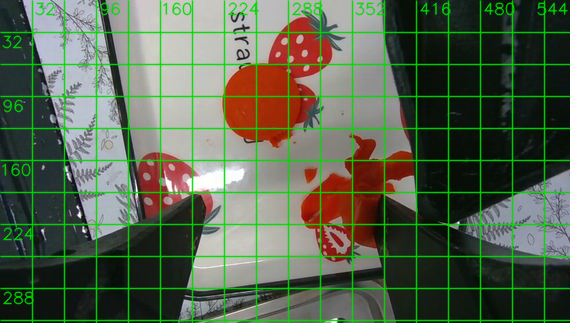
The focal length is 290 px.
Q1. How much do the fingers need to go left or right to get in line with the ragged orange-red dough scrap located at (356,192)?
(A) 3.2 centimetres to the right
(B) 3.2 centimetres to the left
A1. A

